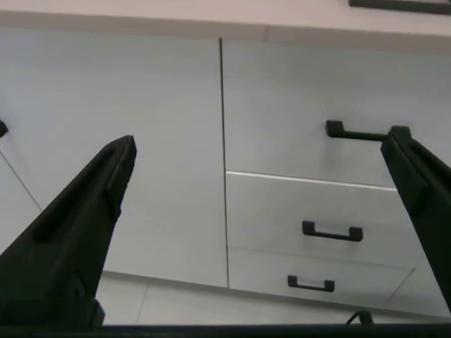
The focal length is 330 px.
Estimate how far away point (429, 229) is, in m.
0.101
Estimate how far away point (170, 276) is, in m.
0.783
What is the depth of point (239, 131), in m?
0.469
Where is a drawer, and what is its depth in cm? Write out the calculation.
Pixel: (260, 269)
Endpoints: (229, 268), (396, 288)
Span in pixels = sqrt((396 - 229)^2 + (288 - 268)^2) = 168 px
Physical span ≈ 36.4 cm
Distance = focal length * physical span / span in pixels = 330 * 36.4 / 168 = 71.5 cm
